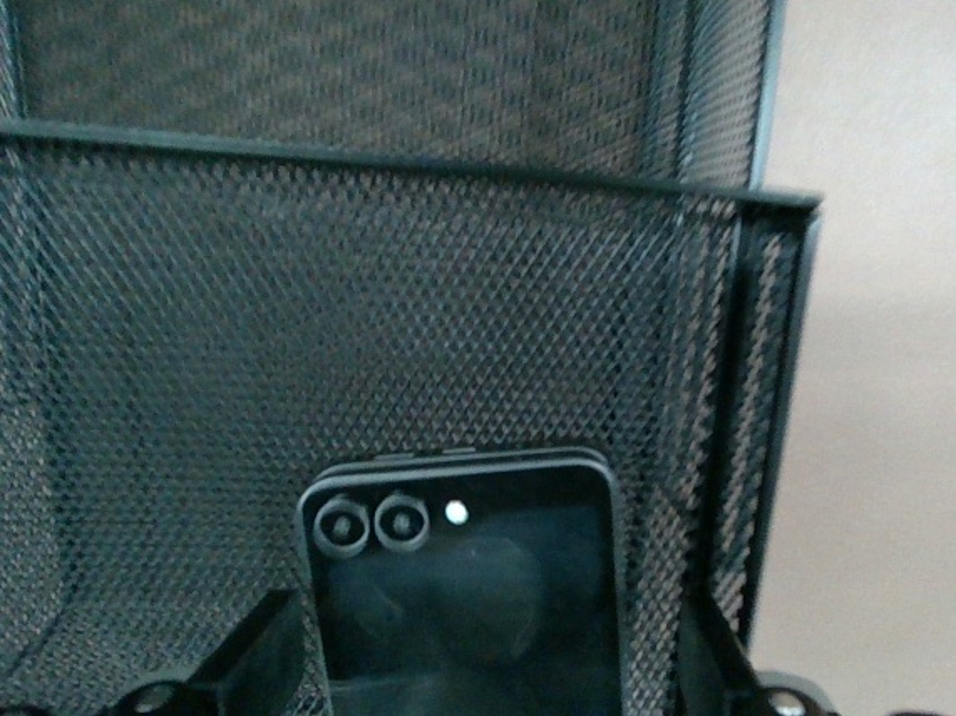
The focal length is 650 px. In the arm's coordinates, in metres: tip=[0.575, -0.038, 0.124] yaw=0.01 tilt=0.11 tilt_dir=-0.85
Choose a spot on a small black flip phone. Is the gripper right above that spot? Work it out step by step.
Small black flip phone: pixel (469, 633)
Spot straight below the gripper: (497, 611)
Offset right in the image: about -0.007 m
Offset up in the image: about 0.000 m
Image right, in the arm's axes = (cos(yaw), sin(yaw)) = (cos(0.01), sin(0.01)) = (1.000, 0.010)
Image up, in the arm's axes = (-sin(yaw), cos(yaw)) = (-0.010, 1.000)
Move = offset right * image right + offset up * image up = -0.007 * (1.000, 0.010) + 0.000 * (-0.010, 1.000) = (-0.007, 0.000) m
Goal = tip + move = (0.575, -0.038) + (-0.007, 0.000) = (0.568, -0.038) m
Distance to move = sqrt((-0.007)^2 + 0.000^2) = 0.007 m
Lined up (within 0.02 m)? 0.007 < 0.02, so yes
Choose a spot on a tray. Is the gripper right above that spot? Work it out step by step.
Tray: pixel (419, 305)
Spot straight below the gripper: (497, 611)
Offset right in the image: about -0.027 m
Offset up in the image: about 0.068 m
Image right, in the arm's axes = (cos(yaw), sin(yaw)) = (cos(0.01), sin(0.01)) = (1.000, 0.010)
Image up, in the arm's axes = (-sin(yaw), cos(yaw)) = (-0.010, 1.000)
Move = offset right * image right + offset up * image up = -0.027 * (1.000, 0.010) + 0.068 * (-0.010, 1.000) = (-0.028, 0.068) m
Goal = tip + move = (0.575, -0.038) + (-0.028, 0.068) = (0.547, 0.030) m
Distance to move = sqrt((-0.028)^2 + 0.068^2) = 0.074 m
Lined up (within 0.02 m)? 0.074 >= 0.02, so no
